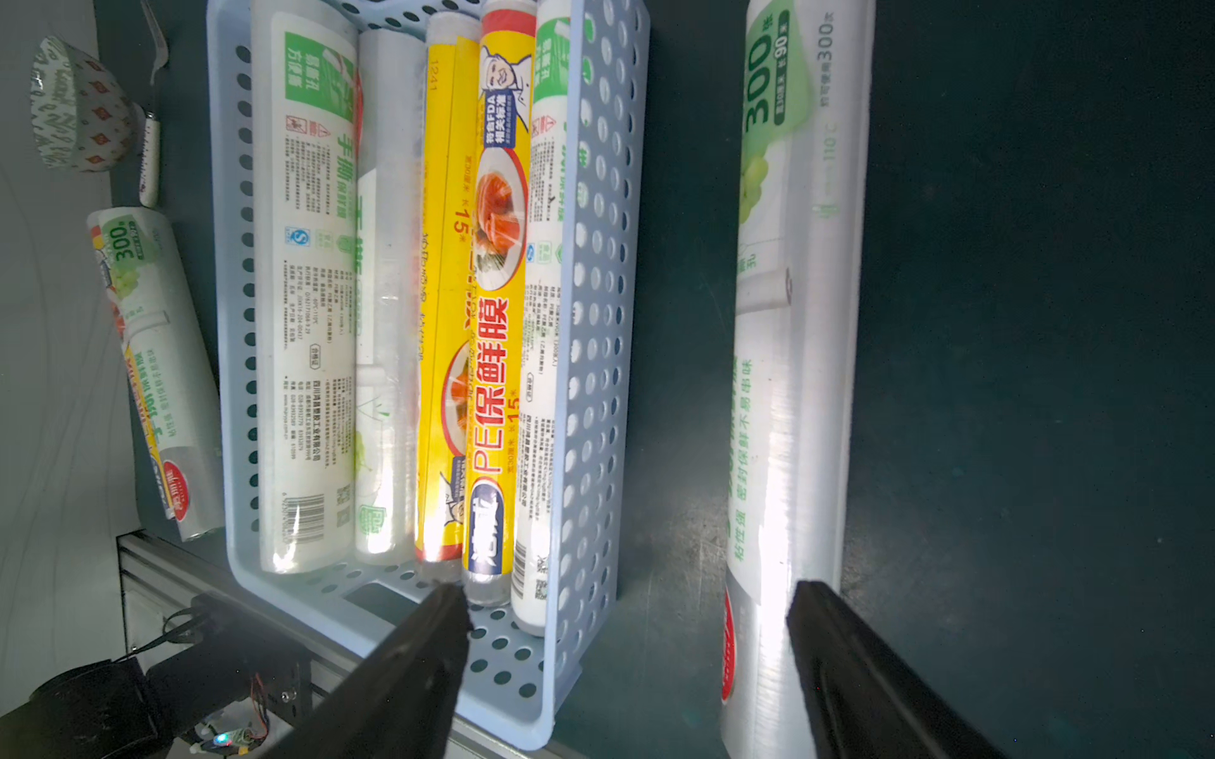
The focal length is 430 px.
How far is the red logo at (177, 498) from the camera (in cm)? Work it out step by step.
Real span ~ 4.7 cm
Edges: (173, 464), (181, 520)
Span in pixels = sqrt((181 - 173)**2 + (520 - 464)**2) = 57 px
Distance from the camera = focal length * real span / span in pixels = 430 * 4.7 / 57 = 35.5 cm
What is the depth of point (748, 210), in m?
0.176
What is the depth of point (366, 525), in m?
0.272
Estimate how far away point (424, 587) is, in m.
0.264
